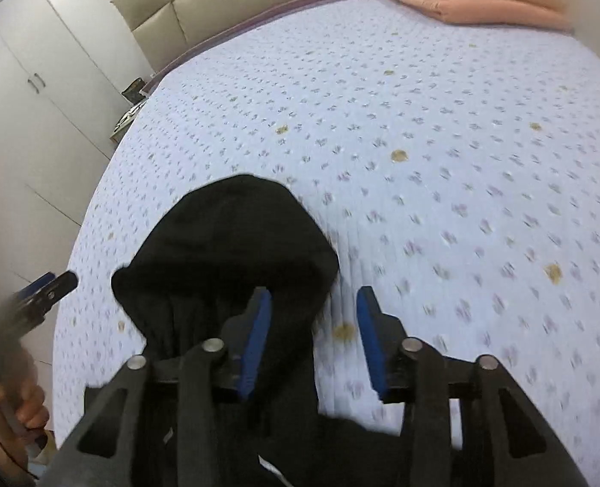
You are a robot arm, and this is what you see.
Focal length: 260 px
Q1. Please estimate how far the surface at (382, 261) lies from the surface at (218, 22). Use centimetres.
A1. 139.0

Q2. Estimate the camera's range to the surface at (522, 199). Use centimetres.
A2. 21.0

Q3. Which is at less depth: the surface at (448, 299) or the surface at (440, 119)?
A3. surface at (448, 299)

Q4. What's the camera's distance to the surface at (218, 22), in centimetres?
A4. 93.2

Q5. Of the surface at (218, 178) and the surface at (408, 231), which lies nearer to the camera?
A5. surface at (408, 231)

